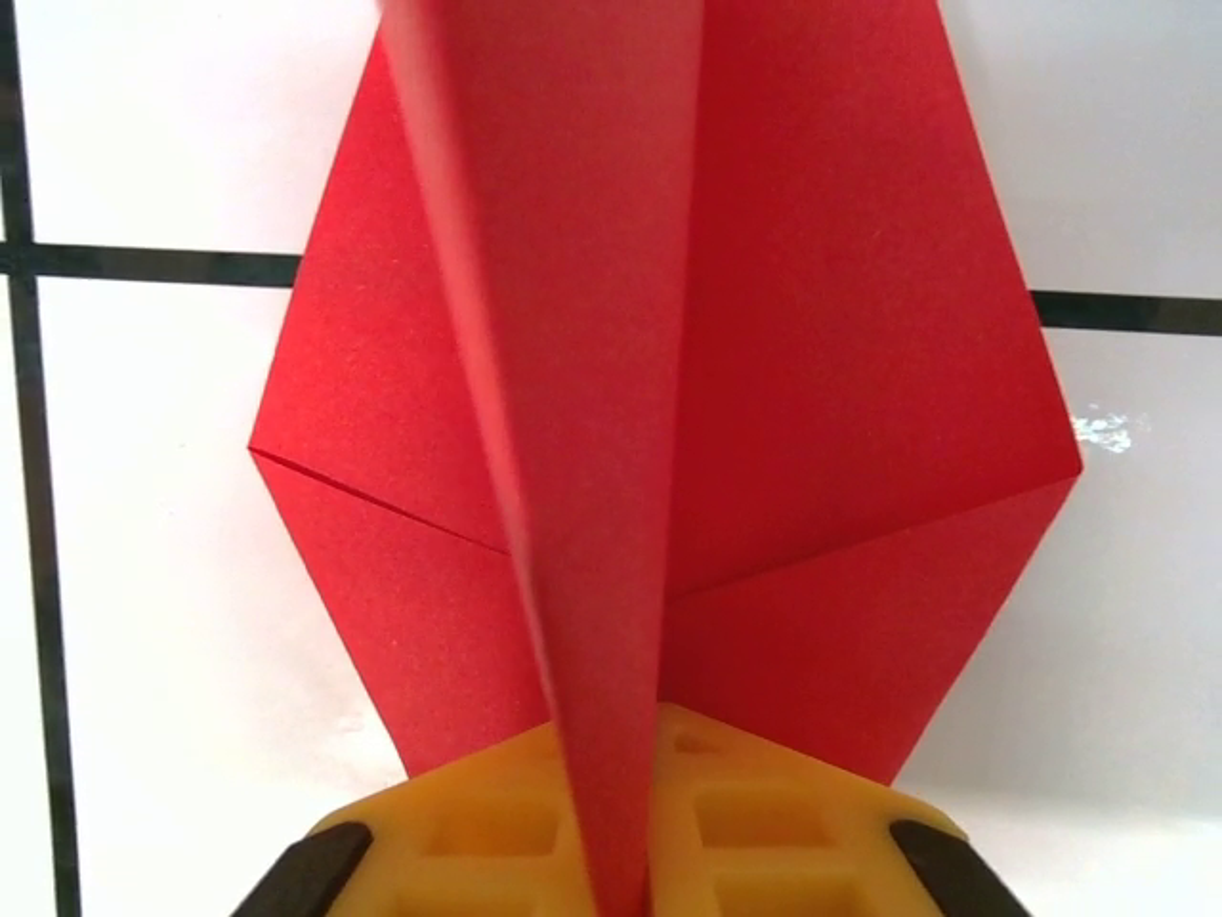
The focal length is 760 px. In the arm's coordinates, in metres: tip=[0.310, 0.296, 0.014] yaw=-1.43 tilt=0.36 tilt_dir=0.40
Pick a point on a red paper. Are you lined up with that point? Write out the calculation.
Red paper: at (871, 453)
Going straight down, the gripper lands at: (629, 734)
Error right in the image ≈ 0.028 m
Error up in the image ≈ 0.035 m
Image right, in the arm's axes = (cos(yaw), sin(yaw)) = (cos(-1.43), sin(-1.43)) = (0.140, -0.990)
Image up, in the arm's axes = (-sin(yaw), cos(yaw)) = (0.990, 0.140)
Move = error right × image right + error up × image up = 0.028 × (0.140, -0.990) + 0.035 × (0.990, 0.140) = (0.039, -0.023) m
New position = tip + move = (0.310, 0.296) + (0.039, -0.023) = (0.349, 0.273) m
Length of the move = √(0.039² + (-0.023)²) = 0.045 m
Lined up (within 0.02 m)? 0.045 ≥ 0.02, so no
